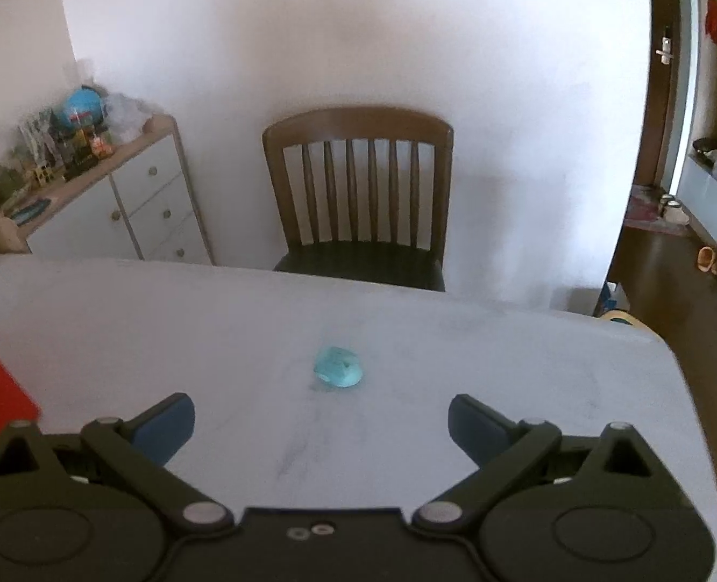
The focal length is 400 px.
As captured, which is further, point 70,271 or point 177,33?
point 177,33

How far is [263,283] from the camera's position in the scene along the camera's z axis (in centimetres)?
40.4

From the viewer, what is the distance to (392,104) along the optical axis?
2.933 feet

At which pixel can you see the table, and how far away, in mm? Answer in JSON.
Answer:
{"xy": [170, 325], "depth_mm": 364}

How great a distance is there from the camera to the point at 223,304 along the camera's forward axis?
384 mm

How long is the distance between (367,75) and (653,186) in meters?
2.43

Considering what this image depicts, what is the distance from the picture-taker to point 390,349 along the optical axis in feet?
1.06

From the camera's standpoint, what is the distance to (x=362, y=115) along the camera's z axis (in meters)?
0.85

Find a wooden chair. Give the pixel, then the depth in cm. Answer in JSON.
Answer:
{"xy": [360, 195], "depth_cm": 99.9}

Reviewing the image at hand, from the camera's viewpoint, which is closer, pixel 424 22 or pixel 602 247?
pixel 424 22

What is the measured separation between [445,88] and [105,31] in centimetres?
98.2

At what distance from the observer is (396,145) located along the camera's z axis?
90.3cm

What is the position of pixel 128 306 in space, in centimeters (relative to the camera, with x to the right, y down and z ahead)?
(-25.3, 1.6, 39.2)

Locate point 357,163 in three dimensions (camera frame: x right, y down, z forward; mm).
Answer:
(0, -313, 951)

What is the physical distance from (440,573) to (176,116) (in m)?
1.22

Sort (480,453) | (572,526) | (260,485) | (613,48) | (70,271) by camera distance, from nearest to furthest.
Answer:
(572,526)
(480,453)
(260,485)
(70,271)
(613,48)

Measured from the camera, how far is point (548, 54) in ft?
2.40

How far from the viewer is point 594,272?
106.5cm

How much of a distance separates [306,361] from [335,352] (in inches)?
1.31

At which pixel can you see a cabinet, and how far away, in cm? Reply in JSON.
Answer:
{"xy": [128, 195], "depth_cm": 85.1}
